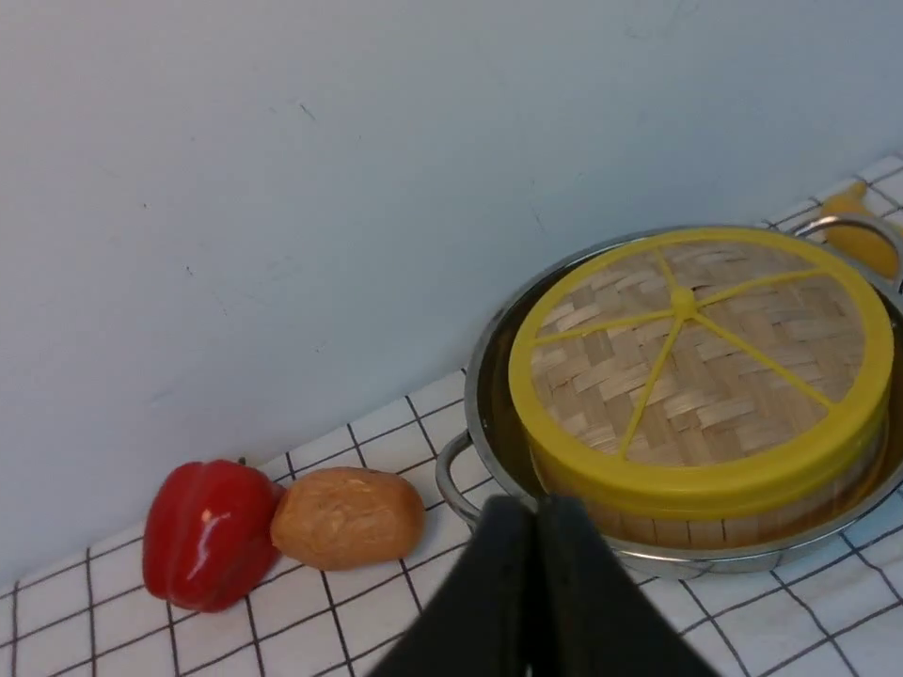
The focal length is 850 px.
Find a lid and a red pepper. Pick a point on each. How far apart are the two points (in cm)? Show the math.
Lid: at (703, 355), depth: about 44.9 cm
Red pepper: at (209, 556), depth: about 48.8 cm
Difference across the image: about 29.8 cm
Depth difference = 48.8 - 44.9 = 3.9 cm
Straight-line distance = sqrt(difference across the image^2 + depth difference^2) = sqrt(29.8^2 + 3.9^2) = 30.1 cm
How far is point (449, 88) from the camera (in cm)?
50.7
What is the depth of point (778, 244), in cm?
50.6
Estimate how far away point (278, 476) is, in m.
0.595
